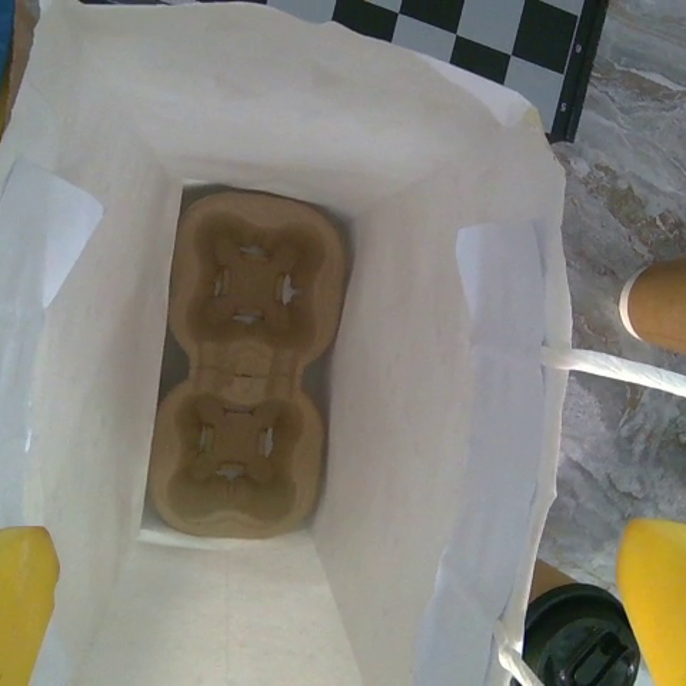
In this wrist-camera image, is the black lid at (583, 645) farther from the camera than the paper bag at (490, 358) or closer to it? farther
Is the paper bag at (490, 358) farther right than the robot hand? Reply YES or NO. YES
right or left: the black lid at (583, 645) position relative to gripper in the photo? right
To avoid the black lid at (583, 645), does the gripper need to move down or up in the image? up
